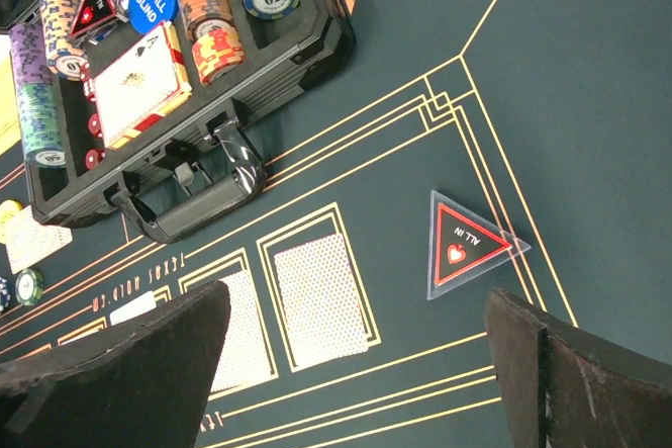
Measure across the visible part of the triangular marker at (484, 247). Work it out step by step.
Actual span ≈ 6.0 cm
Edges: (431, 245), (529, 249)
Apparent span = sqrt((529 - 431)^2 + (249 - 245)^2) = 98 px
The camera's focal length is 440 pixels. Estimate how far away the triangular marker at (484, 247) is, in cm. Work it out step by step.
Distance = focal length * actual span / apparent span = 440 * 6.0 / 98 = 26.9 cm
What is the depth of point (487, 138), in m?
0.28
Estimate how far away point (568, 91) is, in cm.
26.4
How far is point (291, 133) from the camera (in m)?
0.35
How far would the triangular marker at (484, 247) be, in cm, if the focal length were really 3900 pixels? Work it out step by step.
Distance = focal length * actual span / apparent span = 3900 * 6.0 / 98 = 238.8 cm
